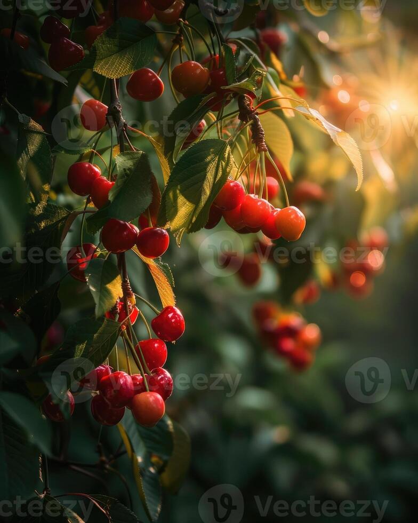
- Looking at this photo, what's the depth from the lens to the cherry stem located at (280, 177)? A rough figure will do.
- 19 inches
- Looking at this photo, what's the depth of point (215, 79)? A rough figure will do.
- 19 inches
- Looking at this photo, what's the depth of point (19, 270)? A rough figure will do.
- 18 inches
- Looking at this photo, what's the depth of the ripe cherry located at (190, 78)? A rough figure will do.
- 18 inches
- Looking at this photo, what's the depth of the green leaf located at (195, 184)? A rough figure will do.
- 17 inches
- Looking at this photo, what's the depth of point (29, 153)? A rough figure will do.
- 18 inches
